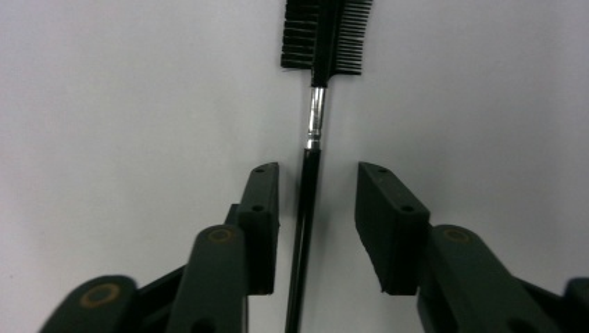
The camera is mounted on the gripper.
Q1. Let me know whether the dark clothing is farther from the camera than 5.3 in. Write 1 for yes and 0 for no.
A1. Not found

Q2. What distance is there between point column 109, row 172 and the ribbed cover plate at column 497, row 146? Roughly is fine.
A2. Not in the image

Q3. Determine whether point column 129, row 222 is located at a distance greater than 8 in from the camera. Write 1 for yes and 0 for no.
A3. 0

